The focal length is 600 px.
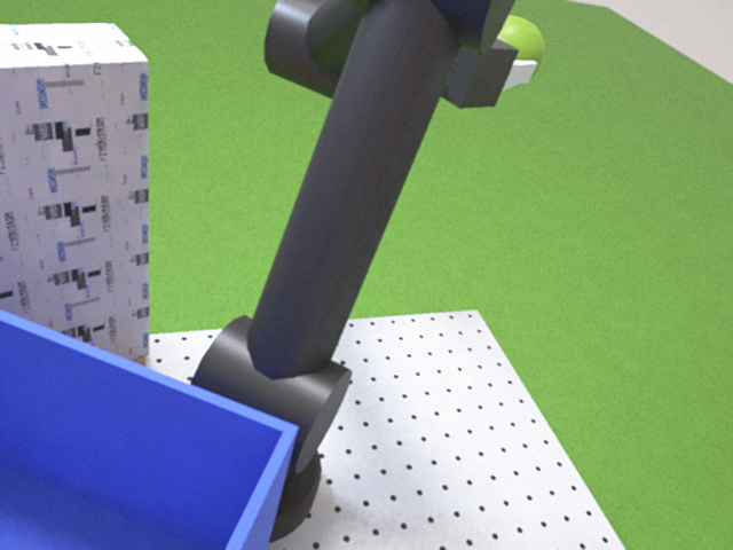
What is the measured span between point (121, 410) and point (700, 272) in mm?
2383

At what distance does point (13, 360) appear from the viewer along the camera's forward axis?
35.6 centimetres

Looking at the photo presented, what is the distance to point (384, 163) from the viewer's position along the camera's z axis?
335mm

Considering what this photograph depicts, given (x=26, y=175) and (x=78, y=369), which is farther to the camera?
(x=26, y=175)

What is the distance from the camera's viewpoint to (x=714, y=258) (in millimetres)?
2382

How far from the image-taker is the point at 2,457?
1.425 ft

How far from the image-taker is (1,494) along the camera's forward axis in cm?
42.7

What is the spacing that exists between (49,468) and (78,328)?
110mm

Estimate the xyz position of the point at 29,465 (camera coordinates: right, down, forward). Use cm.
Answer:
(-24.1, 13.6, 43.0)

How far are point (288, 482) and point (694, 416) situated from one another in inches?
62.06

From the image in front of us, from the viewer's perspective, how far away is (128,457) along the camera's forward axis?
384 millimetres

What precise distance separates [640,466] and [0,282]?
1497mm

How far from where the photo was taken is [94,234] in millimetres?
435

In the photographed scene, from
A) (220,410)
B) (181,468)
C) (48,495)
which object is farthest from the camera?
(48,495)

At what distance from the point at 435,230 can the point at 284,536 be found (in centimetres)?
169.4

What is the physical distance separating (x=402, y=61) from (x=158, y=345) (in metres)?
0.373

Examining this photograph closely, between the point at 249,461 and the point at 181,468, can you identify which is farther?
the point at 181,468

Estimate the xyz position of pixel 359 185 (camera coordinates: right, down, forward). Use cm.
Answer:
(-0.4, -5.0, 33.7)

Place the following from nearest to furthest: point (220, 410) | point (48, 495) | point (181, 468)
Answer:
point (220, 410) → point (181, 468) → point (48, 495)

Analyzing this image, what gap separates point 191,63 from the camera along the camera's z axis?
2652 mm

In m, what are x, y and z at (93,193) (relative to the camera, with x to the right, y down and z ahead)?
(-0.188, -0.056, 0.413)

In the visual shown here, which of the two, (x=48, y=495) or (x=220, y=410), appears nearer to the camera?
(x=220, y=410)

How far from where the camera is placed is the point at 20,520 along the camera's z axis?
0.417m
